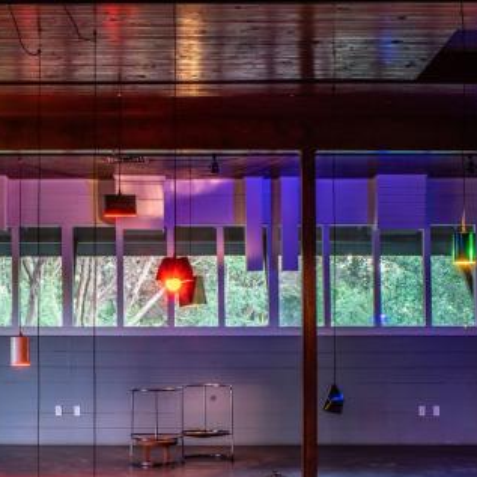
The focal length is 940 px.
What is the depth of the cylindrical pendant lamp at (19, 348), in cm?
970.3
